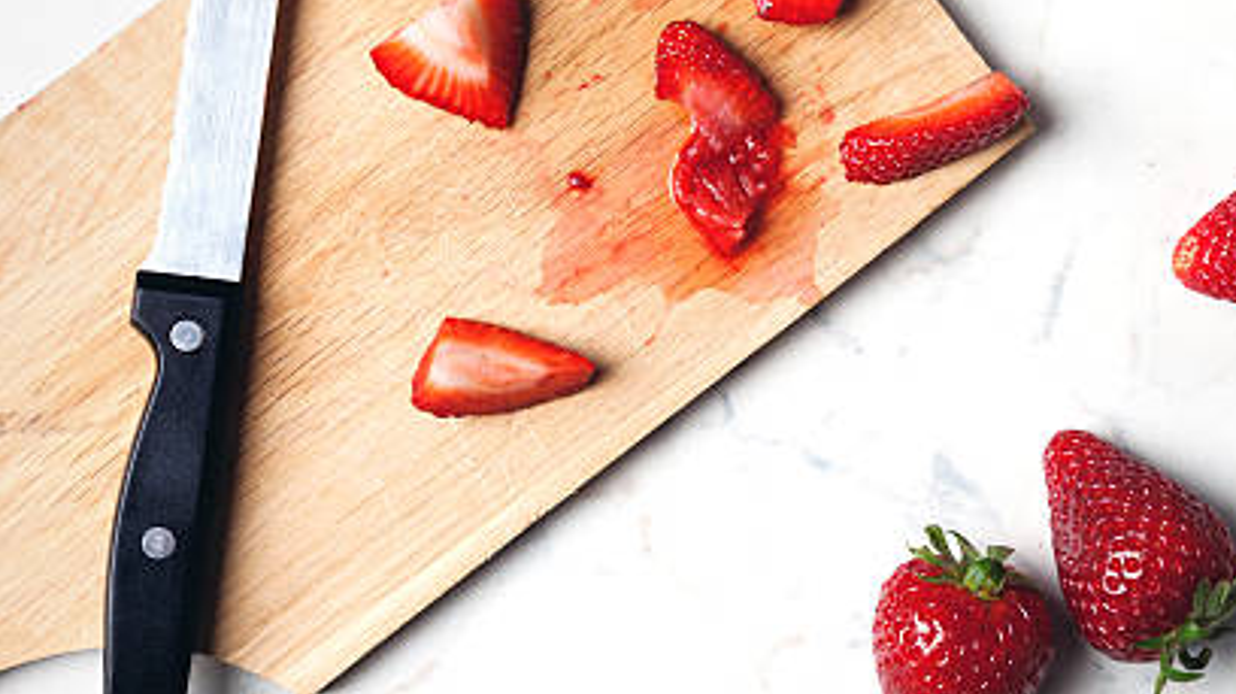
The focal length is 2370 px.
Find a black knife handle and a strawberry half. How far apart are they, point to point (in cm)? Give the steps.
Black knife handle: at (159, 556), depth: about 43.7 cm
Strawberry half: at (719, 134), depth: about 44.3 cm
Offset across the image: about 12.9 cm
Depth offset = 44.3 - 43.7 = 0.6 cm
Straight-line distance = sqrt(offset across the image^2 + depth offset^2) = sqrt(12.9^2 + 0.6^2) = 12.9 cm
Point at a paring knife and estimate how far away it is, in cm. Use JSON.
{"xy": [192, 307], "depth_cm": 44.0}
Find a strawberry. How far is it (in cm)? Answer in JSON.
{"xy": [1140, 559], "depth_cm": 42.4}
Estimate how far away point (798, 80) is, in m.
0.448
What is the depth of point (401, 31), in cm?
44.8
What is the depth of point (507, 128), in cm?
44.9
